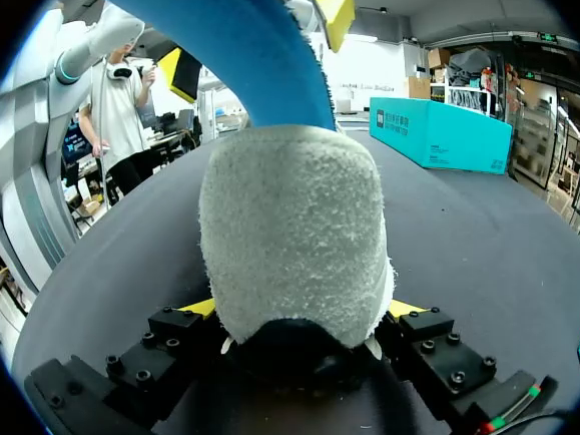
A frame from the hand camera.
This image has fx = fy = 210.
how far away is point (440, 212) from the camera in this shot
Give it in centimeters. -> 21.3 centimeters
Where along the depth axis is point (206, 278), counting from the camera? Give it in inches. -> 6.4 inches
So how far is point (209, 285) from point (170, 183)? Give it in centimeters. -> 32.8 centimeters
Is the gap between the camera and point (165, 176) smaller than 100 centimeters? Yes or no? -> Yes
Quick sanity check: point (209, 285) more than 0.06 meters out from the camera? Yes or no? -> Yes
